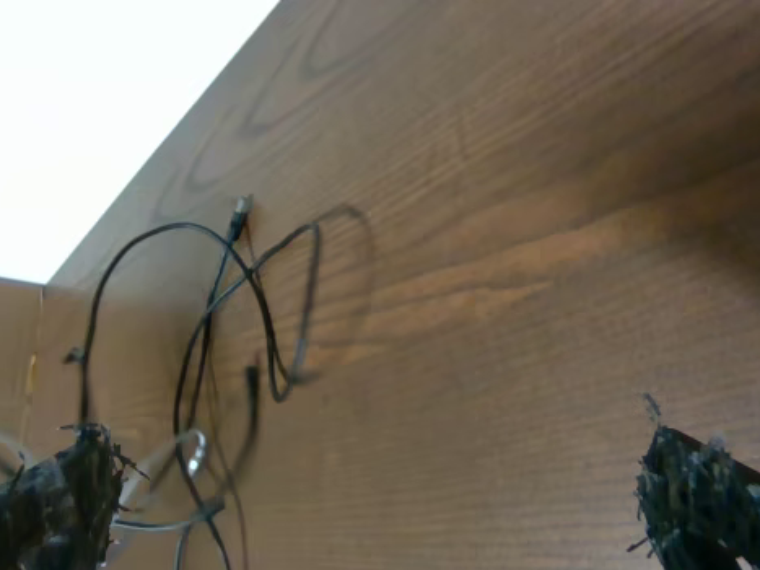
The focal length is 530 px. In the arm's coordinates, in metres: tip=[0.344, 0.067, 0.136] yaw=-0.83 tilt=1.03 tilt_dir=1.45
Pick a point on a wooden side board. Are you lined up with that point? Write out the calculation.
Wooden side board: at (625, 206)
Spot straight below the gripper: (661, 465)
Offset right in the image ≈ 0.000 m
Offset up in the image ≈ 0.101 m
Image right, in the arm's axes = (cos(yaw), sin(yaw)) = (cos(-0.83), sin(-0.83)) = (0.675, -0.738)
Image up, in the arm's axes = (-sin(yaw), cos(yaw)) = (0.738, 0.675)
Move = offset right · image right + offset up · image up = 0.000 · (0.675, -0.738) + 0.101 · (0.738, 0.675) = (0.075, 0.068) m
New position = tip + move = (0.344, 0.067) + (0.075, 0.068) = (0.419, 0.135) m
Distance to move = √(0.075² + 0.068²) = 0.101 m
Lined up (within 0.02 m)? 0.101 ≥ 0.02, so no
